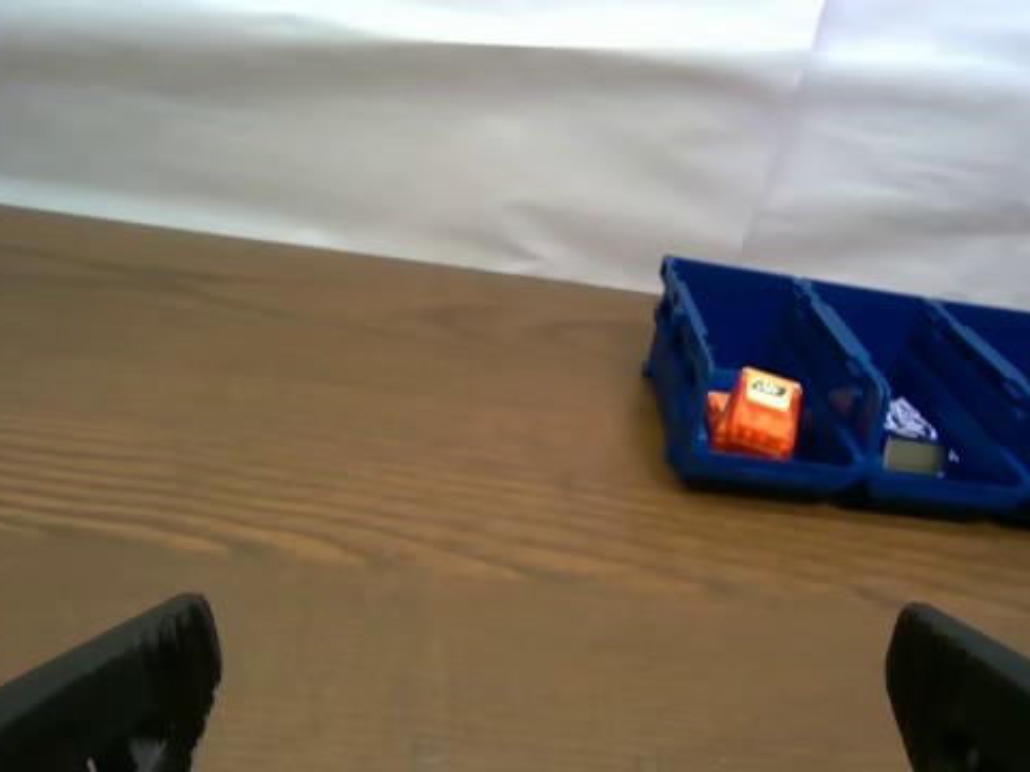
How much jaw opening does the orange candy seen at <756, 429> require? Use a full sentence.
A gripper closing on the orange candy seen at <756, 429> needs an opening of about 40 millimeters.

